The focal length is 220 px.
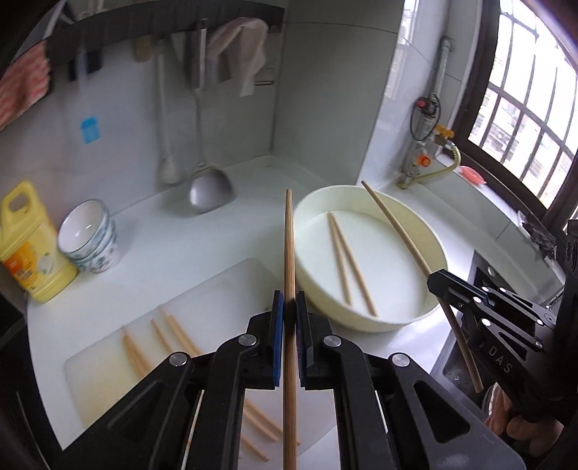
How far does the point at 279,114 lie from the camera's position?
0.49 meters

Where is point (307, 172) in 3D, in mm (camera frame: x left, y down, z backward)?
(-46, -167, -515)

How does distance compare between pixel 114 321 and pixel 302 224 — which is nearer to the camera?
pixel 114 321

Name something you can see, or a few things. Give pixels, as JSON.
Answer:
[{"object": "white cutting board", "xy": [105, 369]}, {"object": "yellow detergent bottle", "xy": [27, 250]}, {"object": "stacked bowls", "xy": [89, 239]}]

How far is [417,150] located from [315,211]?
1.196ft

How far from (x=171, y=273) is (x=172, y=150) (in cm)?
24.0

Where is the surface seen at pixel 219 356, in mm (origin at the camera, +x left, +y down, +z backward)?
(25, 41, -69)

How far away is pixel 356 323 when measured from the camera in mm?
262

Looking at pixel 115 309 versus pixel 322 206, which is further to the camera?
pixel 322 206

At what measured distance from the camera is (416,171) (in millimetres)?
532

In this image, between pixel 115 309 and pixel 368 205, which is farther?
pixel 368 205

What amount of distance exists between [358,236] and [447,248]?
0.28 m

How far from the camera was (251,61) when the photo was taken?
27.8 centimetres

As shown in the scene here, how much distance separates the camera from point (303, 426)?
0.19m

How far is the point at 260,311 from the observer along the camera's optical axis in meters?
0.30

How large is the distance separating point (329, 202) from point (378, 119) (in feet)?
0.62

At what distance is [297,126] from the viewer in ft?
1.55

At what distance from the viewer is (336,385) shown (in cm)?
6.4
